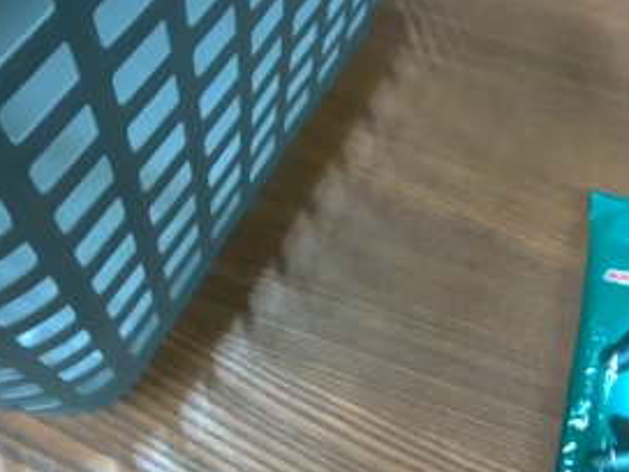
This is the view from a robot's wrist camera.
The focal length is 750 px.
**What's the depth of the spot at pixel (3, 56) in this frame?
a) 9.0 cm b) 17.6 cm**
b

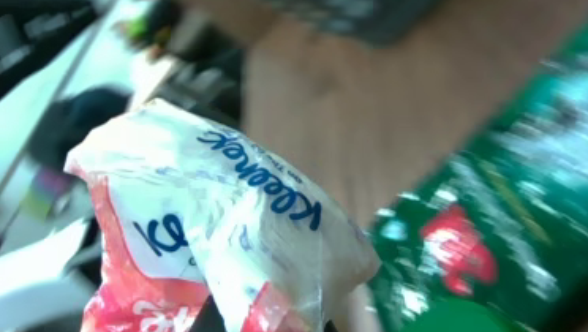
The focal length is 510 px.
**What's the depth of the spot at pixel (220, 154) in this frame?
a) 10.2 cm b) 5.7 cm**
a

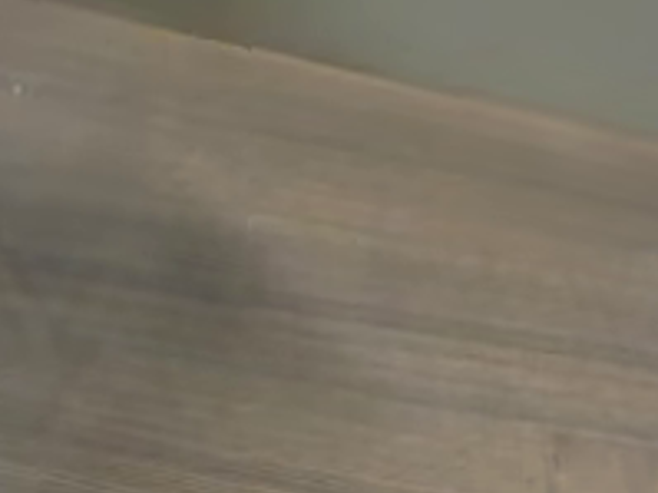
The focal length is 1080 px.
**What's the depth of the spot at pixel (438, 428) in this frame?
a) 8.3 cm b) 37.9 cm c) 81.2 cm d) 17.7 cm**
b

